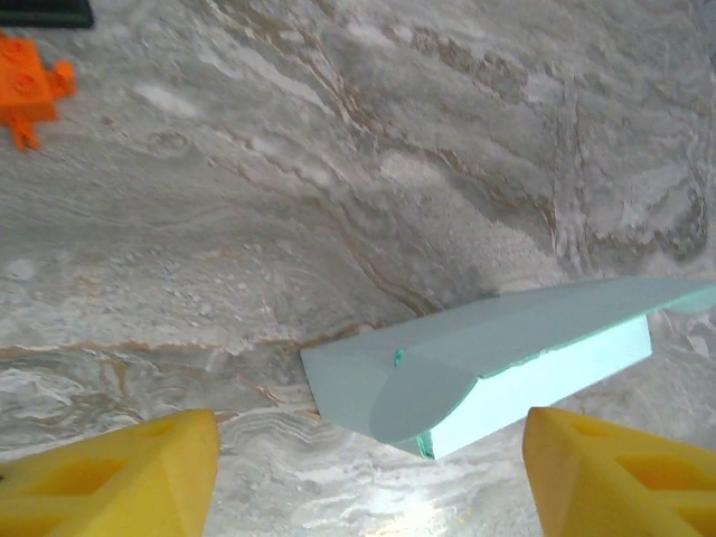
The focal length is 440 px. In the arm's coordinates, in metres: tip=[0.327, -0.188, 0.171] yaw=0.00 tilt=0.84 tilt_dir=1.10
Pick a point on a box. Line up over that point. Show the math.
Box: at (481, 364)
Going straight down, the gripper lands at: (235, 410)
Gap right in the image ≈ 0.054 m
Gap up in the image ≈ 0.018 m
Image right, in the arm's axes = (cos(yaw), sin(yaw)) = (cos(0.00), sin(0.00)) = (1.000, 0.000)
Image up, in the arm's axes = (-sin(yaw), cos(yaw)) = (0.000, 1.000)
Move = gap right × image right + gap up × image up = 0.054 × (1.000, 0.000) + 0.018 × (0.000, 1.000) = (0.054, 0.018) m
New position = tip + move = (0.327, -0.188) + (0.054, 0.018) = (0.381, -0.170) m
Distance to move = √(0.054² + 0.018²) = 0.057 m
Lined up to begin with (within 0.02 m)? 0.057 ≥ 0.02, so no
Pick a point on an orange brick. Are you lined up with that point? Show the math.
Orange brick: at (28, 90)
Going straight down, the gripper lands at: (235, 410)
Gap right in the image ≈ -0.108 m
Gap up in the image ≈ 0.140 m
Image right, in the arm's axes = (cos(yaw), sin(yaw)) = (cos(0.00), sin(0.00)) = (1.000, 0.000)
Image up, in the arm's axes = (-sin(yaw), cos(yaw)) = (0.000, 1.000)
Move = gap right × image right + gap up × image up = -0.108 × (1.000, 0.000) + 0.140 × (0.000, 1.000) = (-0.108, 0.140) m
New position = tip + move = (0.327, -0.188) + (-0.108, 0.140) = (0.219, -0.048) m
Distance to move = √((-0.108)² + 0.140²) = 0.177 m
Lined up (within 0.02 m)? 0.177 ≥ 0.02, so no
